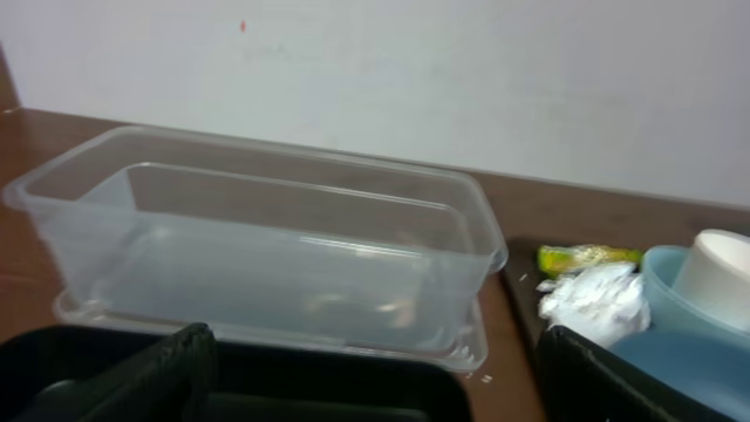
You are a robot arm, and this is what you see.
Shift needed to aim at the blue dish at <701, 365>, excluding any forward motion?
That's 243 millimetres right and 155 millimetres down.

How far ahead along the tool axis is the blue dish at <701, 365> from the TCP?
Close to 133 millimetres.

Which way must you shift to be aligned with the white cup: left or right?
Right.

